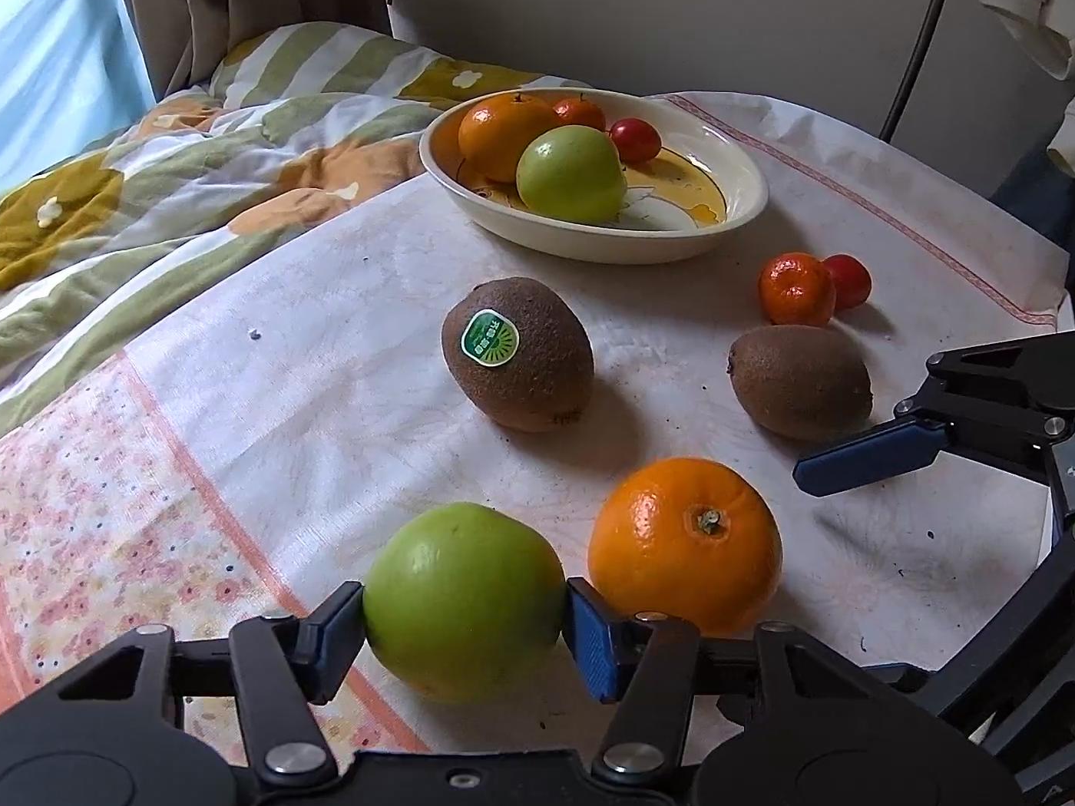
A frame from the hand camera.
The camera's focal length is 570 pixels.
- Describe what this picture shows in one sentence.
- A black gripper with blue pads holds a round green fruit over a cloth-covered table with orange, brown and red fruit and a bowl holding more fruit, next to a patterned bedspread.
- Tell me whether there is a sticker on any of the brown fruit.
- Yes, one has a green sticker.
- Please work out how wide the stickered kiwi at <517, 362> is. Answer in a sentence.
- The stickered kiwi at <517, 362> is roughly 6 cm across.
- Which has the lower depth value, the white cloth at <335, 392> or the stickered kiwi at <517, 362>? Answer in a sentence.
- Of the stickered kiwi at <517, 362> and the white cloth at <335, 392>, the one nearer the lens is the stickered kiwi.
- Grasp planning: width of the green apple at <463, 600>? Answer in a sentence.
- A gripper closing on the green apple at <463, 600> needs an opening of about 5 cm.
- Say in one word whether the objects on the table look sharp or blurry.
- Sharp
